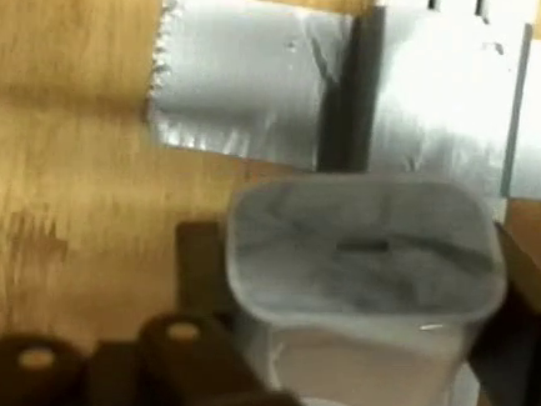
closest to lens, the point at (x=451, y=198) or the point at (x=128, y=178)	point at (x=451, y=198)
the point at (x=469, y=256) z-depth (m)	0.142
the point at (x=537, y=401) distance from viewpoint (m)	0.139
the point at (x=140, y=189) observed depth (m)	0.291
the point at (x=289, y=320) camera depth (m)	0.133
